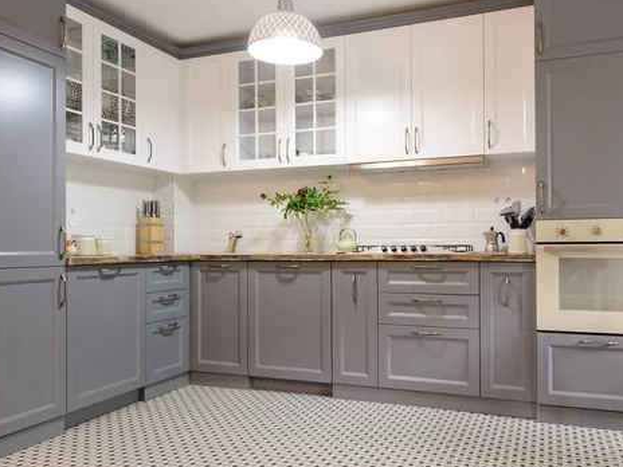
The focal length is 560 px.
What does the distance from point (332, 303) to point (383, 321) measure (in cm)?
34

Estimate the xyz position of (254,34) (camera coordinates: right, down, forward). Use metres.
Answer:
(-0.27, -0.95, 2.69)

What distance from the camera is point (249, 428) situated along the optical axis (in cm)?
293

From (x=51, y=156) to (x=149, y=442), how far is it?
1.49 meters

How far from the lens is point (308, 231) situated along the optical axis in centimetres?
411

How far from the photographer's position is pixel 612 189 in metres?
2.78

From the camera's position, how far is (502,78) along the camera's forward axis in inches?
132

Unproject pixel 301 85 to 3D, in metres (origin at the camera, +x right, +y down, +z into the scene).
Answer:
(-0.07, -1.06, 4.00)

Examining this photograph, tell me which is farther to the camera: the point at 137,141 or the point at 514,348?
the point at 137,141

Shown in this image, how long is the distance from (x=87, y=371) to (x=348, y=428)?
1427 mm

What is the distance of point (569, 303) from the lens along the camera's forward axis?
2874 millimetres

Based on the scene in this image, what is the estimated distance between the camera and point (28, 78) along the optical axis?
276 centimetres

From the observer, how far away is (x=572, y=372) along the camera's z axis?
9.39ft

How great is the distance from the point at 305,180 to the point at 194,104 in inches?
40.4

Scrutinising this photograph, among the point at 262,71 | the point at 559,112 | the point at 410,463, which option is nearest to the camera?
the point at 410,463

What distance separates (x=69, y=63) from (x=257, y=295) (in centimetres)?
179

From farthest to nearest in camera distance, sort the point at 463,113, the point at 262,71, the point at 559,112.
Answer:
the point at 262,71 → the point at 463,113 → the point at 559,112

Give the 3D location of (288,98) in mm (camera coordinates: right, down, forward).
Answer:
(-165, -962, 4009)

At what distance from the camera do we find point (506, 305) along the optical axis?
304 centimetres

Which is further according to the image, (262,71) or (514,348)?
(262,71)

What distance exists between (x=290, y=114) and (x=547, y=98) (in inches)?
69.6

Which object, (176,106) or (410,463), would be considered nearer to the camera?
(410,463)

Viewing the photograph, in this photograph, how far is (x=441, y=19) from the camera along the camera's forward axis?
3542mm
